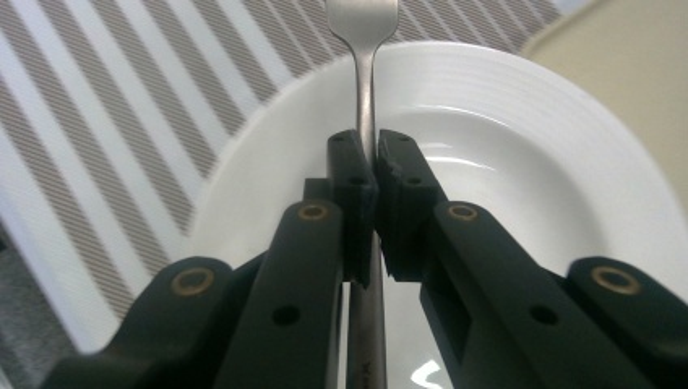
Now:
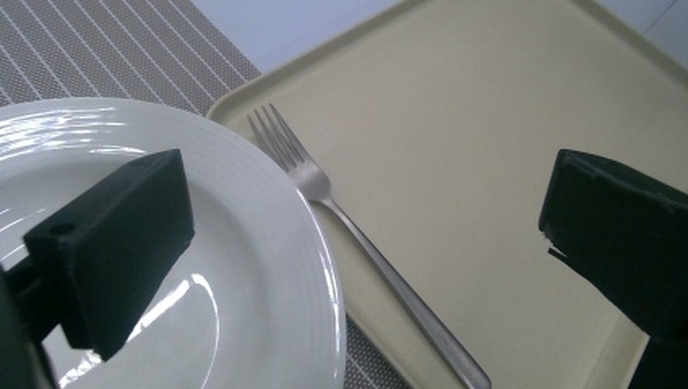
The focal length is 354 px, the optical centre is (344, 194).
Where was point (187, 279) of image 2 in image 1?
hidden
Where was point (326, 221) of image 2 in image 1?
hidden
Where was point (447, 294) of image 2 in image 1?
out of view
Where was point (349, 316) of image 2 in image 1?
hidden
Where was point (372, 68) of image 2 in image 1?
out of view
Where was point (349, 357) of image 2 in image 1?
hidden
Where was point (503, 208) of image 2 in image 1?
out of view
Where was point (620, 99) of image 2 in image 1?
out of view
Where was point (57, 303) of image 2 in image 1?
on the gripper
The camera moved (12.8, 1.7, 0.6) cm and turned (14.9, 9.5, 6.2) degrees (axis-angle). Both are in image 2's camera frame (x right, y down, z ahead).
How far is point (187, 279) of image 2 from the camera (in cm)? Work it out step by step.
Match in image 1: hidden, so can't triangulate
Depth by eye ≈ 17.0 cm
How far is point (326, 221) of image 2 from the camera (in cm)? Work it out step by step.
Match in image 1: hidden, so can't triangulate
Depth by eye ≈ 19.9 cm
